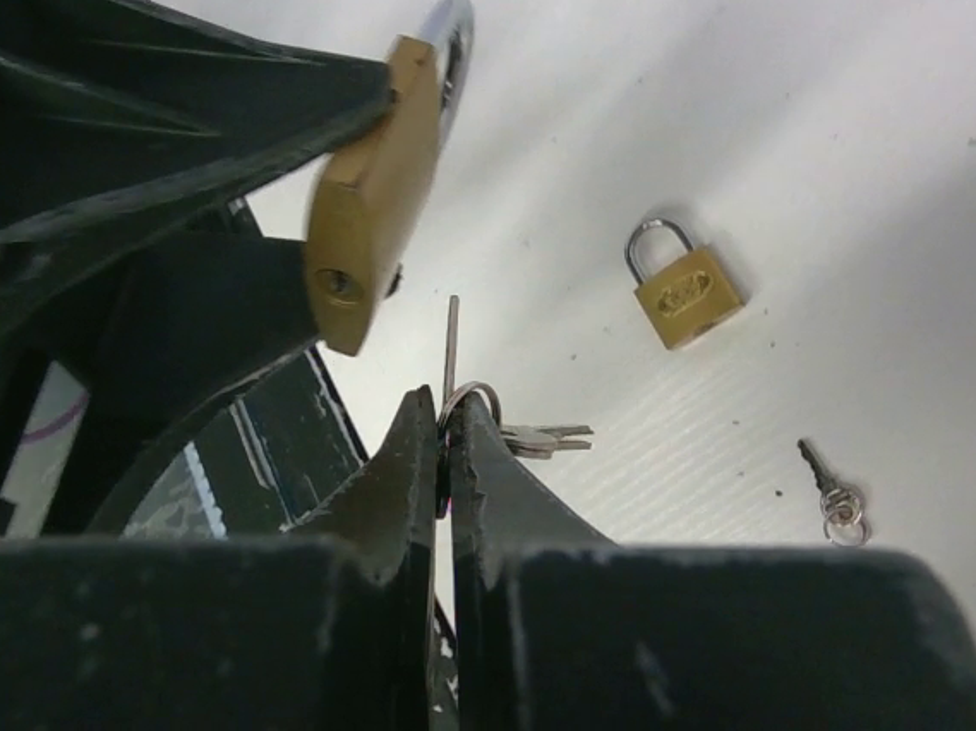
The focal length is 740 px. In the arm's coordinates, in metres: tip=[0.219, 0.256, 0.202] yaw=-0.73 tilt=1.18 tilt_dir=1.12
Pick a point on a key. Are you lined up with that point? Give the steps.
Key: pixel (448, 345)
Where the gripper would land if it went straight down: (714, 442)
Error right in the picture ~ -0.127 m
Error up in the picture ~ 0.052 m
Picture right, in the arm's axes = (cos(yaw), sin(yaw)) = (cos(-0.73), sin(-0.73)) = (0.745, -0.667)
Picture up, in the arm's axes = (-sin(yaw), cos(yaw)) = (0.667, 0.745)
Move = error right * picture right + error up * picture up = -0.127 * (0.745, -0.667) + 0.052 * (0.667, 0.745) = (-0.060, 0.123) m
New position = tip + move = (0.219, 0.256) + (-0.060, 0.123) = (0.159, 0.379) m
Length of the move = sqrt((-0.060)**2 + 0.123**2) = 0.137 m
Lined up (within 0.02 m)? 0.137 >= 0.02, so no
